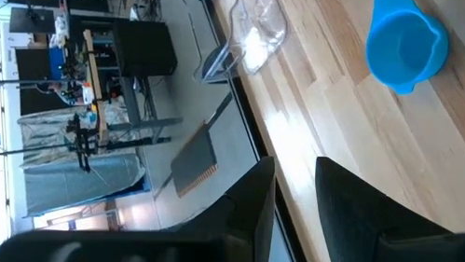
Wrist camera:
Tell me which way, left or right, the TCP should go for the teal cup @ 404,37.
Answer:
Right
Looking through the gripper camera, what's the vertical distance between the gripper's aim line and the teal cup @ 404,37?
Answer:
2.8 centimetres up
How deep is the teal cup @ 404,37 relative to the fingertips, in the gripper's pointing direction?
Answer:
22.9 centimetres
